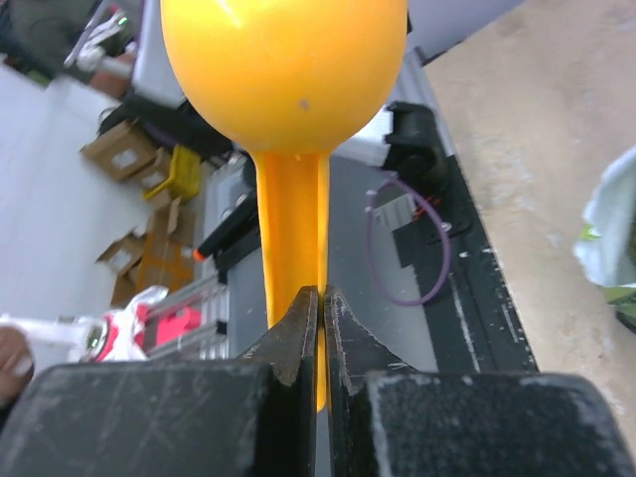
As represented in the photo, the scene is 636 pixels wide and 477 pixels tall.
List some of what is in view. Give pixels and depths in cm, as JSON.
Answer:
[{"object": "scoop", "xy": [288, 70], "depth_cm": 8.3}]

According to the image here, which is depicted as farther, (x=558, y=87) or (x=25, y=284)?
(x=25, y=284)

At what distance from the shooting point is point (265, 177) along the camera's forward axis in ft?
0.376

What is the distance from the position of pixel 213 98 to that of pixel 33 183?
8.239ft

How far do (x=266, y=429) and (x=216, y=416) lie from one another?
0.011 m

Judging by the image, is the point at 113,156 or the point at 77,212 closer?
the point at 77,212

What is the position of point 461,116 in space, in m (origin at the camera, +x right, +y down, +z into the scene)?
(0.215, -0.202, 0.616)

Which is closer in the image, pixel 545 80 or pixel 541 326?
pixel 541 326

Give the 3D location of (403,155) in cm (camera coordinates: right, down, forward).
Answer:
(9.8, -11.1, 48.9)

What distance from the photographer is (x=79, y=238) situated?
84.85 inches

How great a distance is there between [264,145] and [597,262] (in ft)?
0.770

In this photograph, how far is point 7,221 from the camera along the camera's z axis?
6.257 ft

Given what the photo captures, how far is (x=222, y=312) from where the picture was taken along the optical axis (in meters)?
0.793

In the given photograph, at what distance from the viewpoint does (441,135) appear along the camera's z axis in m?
0.626

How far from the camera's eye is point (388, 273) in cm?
58.6

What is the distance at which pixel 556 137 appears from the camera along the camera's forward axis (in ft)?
1.676

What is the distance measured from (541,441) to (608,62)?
25.37 inches

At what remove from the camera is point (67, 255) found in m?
2.068
